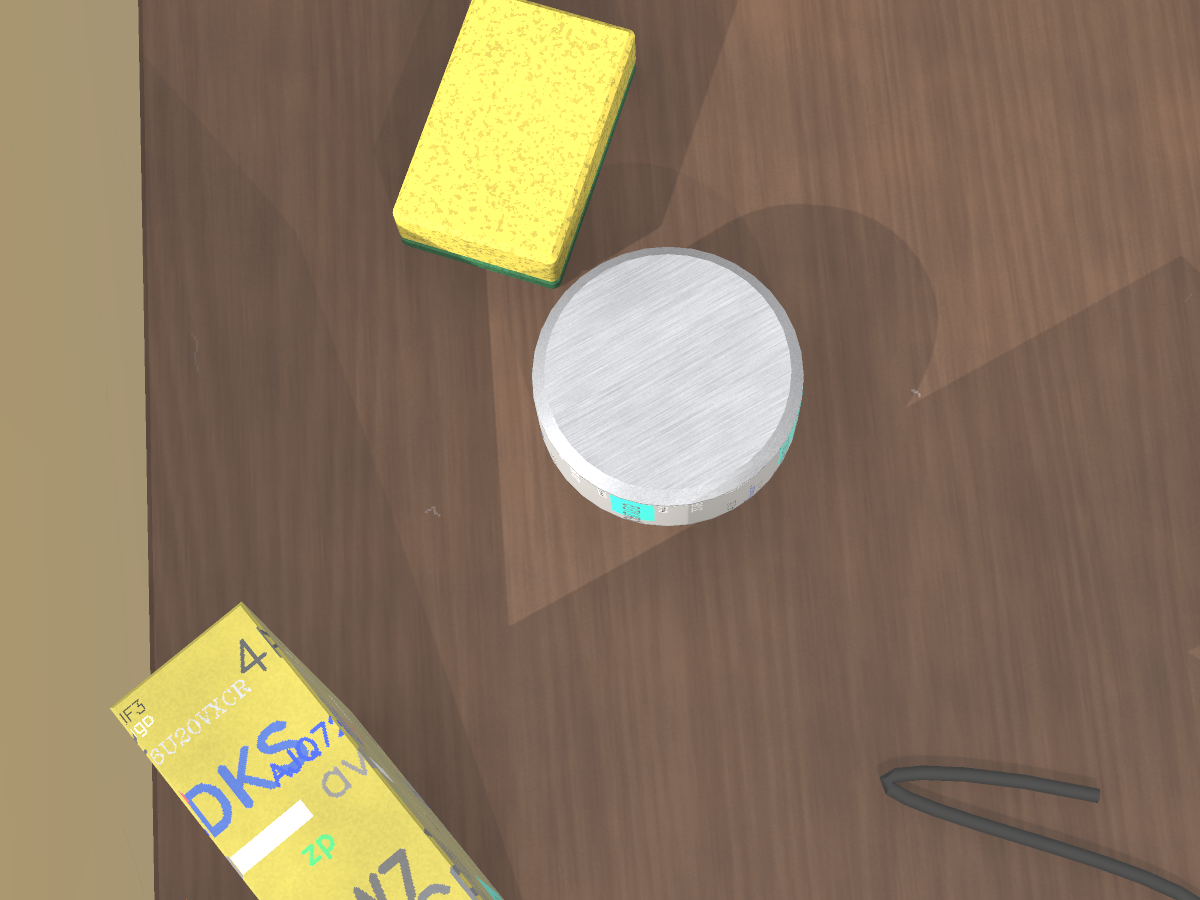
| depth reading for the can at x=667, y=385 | 26.0 in. |
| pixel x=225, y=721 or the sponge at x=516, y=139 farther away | The sponge at x=516, y=139. |
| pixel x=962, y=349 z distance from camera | 27.4 in. |
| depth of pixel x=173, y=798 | 26.2 in. |
